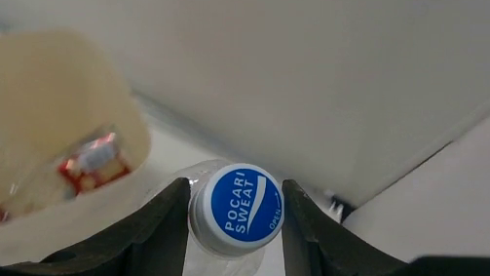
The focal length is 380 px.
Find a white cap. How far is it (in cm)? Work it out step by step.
Pixel: (238, 209)
Edges: (202, 246), (272, 177)
Size in pixels = √((272 − 202)² + (246 − 177)²) = 98 px
Actual size ≈ 3.1 cm
Depth = focal length × actual size / size in pixels = 380 × 3.1 / 98 = 12.0 cm
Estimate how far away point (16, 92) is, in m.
0.446
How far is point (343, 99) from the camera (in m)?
0.572
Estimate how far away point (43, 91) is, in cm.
46.2
